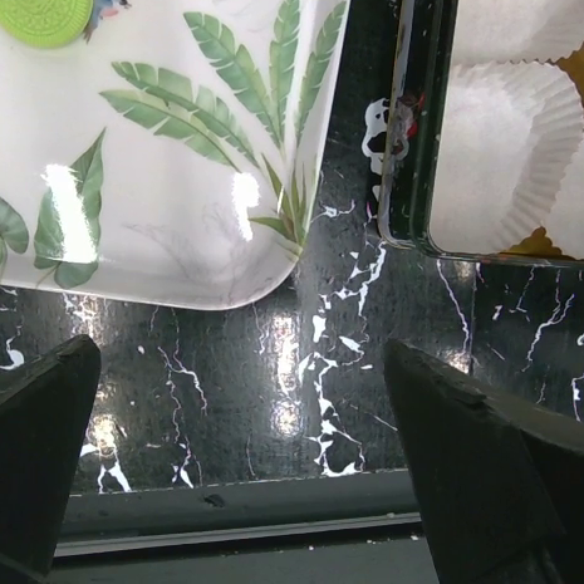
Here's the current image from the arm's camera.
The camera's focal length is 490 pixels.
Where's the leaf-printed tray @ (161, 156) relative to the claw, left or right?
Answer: The leaf-printed tray @ (161, 156)? left.
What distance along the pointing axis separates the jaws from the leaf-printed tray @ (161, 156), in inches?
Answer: 4.5 inches more.
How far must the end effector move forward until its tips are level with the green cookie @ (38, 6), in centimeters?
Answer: Around 13.9 centimeters to go.
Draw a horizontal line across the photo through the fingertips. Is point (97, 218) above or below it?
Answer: Point (97, 218) appears above the fingertips in the photo.
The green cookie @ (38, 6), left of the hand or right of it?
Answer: My answer: left.
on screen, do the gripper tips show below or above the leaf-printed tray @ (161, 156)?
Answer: The gripper tips appear below the leaf-printed tray @ (161, 156) in the picture.
